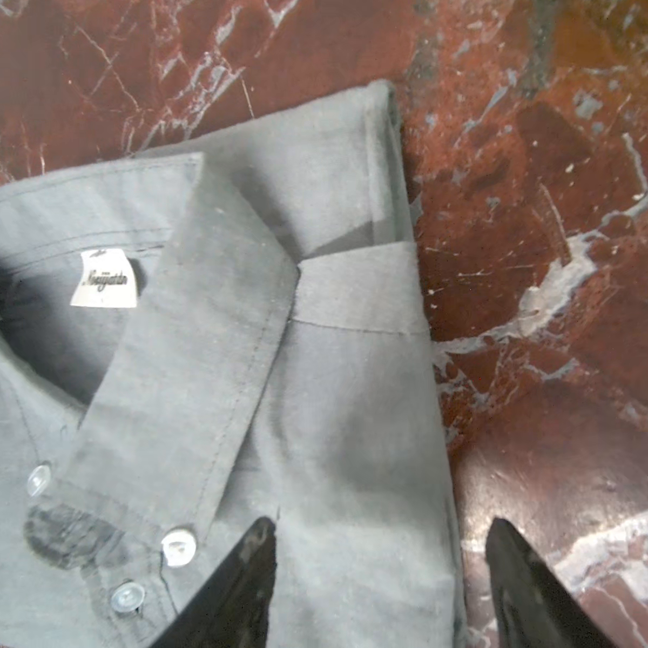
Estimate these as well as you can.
**Is the target, the label, left or right of where the fingers are? Reply in plain English.**
To reach the label, the hand has to go left.

**Give the horizontal offset in the image from the fingertips to the button @ x=180, y=541. Reply in plain English.**
The lateral offset of the button @ x=180, y=541 from the gripper fingertips is 7 centimetres left.

**how far from the grey shirt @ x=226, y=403 are the gripper tips right now
Reply in plain English.**
The straight-line distance between the gripper tips and the grey shirt is 7 centimetres.

**Tell me the along-axis distance from the gripper's tips to the label. Reply in plain English.**
Projected onto the approach axis, the distance from the fingertips to the label comes to 8 centimetres.

**The button @ x=180, y=541: how far in front of the fingers, along the direction the hand points? Reply in plain English.**
Counting only the direction the gripper points, the button @ x=180, y=541 is ahead of the jaw tips by 2 centimetres.

